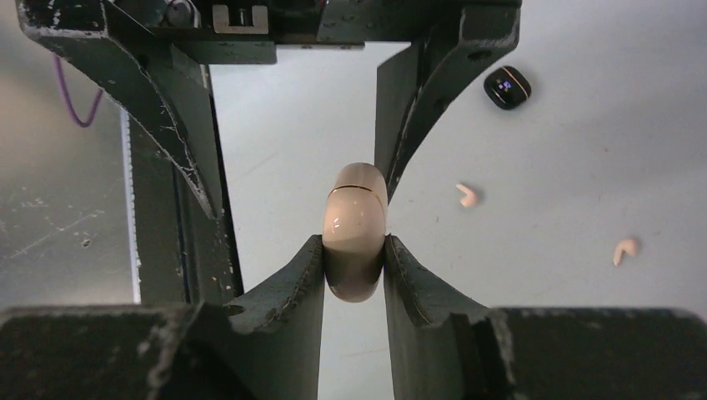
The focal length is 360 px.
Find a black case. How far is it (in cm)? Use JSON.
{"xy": [508, 87], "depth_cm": 42.3}
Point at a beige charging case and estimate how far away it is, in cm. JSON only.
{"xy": [354, 225], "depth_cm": 12.2}
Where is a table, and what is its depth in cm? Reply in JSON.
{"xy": [534, 267], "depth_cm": 39.3}
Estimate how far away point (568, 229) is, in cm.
39.8
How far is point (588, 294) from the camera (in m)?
0.380
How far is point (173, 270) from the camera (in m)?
0.438
